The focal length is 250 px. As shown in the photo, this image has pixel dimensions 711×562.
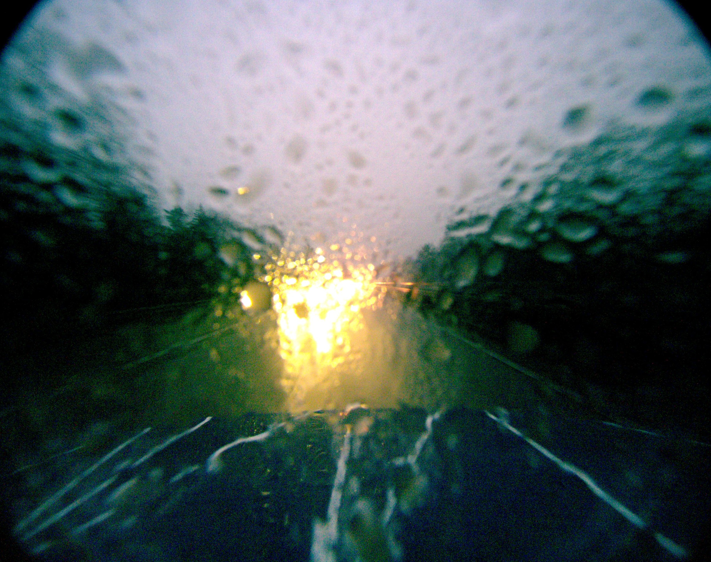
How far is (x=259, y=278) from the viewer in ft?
95.4

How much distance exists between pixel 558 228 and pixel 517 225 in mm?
18707

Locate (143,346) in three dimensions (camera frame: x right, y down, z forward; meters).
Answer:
(-6.24, 1.84, 7.29)

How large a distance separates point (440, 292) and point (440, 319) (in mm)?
5350

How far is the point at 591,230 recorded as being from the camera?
34.3 m

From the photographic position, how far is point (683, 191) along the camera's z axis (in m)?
22.6

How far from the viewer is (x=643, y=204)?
27951 millimetres

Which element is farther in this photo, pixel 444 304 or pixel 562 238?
pixel 562 238

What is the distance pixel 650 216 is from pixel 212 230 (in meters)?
56.4

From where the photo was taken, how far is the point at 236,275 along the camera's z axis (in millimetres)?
31593

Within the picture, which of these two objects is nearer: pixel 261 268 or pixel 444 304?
pixel 444 304

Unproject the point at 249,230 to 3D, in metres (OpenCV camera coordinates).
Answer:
(-19.32, -9.57, 44.87)

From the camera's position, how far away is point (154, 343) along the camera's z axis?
767 centimetres

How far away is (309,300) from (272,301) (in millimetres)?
10518

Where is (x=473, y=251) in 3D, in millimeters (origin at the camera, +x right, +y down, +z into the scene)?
(33338, -9254, 71346)

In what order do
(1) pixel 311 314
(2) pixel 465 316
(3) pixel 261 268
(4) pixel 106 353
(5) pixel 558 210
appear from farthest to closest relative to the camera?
(5) pixel 558 210 → (3) pixel 261 268 → (1) pixel 311 314 → (2) pixel 465 316 → (4) pixel 106 353

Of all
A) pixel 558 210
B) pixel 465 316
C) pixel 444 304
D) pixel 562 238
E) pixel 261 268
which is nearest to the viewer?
pixel 465 316

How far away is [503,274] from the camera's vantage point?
1968 inches

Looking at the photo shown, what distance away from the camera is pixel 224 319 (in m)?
12.8

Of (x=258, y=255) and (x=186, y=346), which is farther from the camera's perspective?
(x=258, y=255)

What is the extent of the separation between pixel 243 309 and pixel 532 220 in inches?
2083

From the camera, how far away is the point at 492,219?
61.5 m

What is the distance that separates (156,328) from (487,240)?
5620 cm
